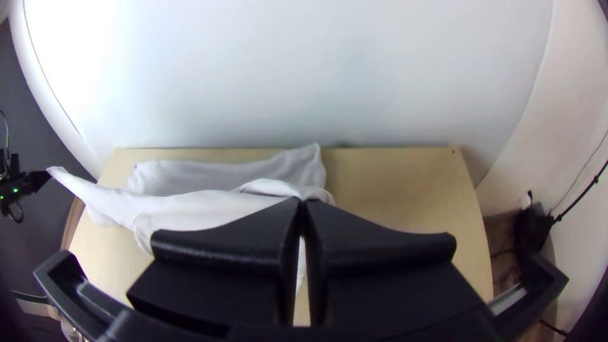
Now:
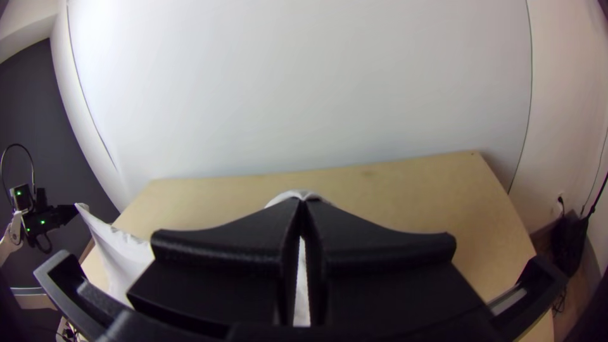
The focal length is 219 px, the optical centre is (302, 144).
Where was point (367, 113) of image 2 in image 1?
[343, 94]
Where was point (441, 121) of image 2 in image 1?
[426, 111]
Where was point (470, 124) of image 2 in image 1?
[457, 118]
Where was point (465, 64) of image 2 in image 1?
[468, 58]
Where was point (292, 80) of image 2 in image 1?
[255, 52]
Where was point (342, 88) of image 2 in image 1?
[317, 64]
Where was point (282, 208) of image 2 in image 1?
on the gripper
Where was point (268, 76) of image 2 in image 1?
[227, 45]
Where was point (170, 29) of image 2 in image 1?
out of view
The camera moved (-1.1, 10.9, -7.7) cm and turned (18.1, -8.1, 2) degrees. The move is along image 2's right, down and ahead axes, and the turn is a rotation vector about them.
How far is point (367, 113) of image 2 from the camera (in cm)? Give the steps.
In image 1: (343, 94)
Lens distortion: small
With the camera's turn undone = (343, 94) rotated by (-18.1, 8.1, -2) degrees = (374, 162)
Disparity in y = 162 - 113 = 49 px
Pixels from centre = 162 - 144 = 18 px
Depth = (focal length * move down - pixels from centre * move ahead) / disparity = (219 * 10.9 - 18 * (-7.7)) / 49 = (2387.1 - (-138.6)) / 49 = 2525.7 / 49 = 51.5 cm
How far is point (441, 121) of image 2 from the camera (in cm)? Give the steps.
In image 1: (426, 111)
Lens distortion: too large to triangulate
Depth by eye ~ 48.5 cm
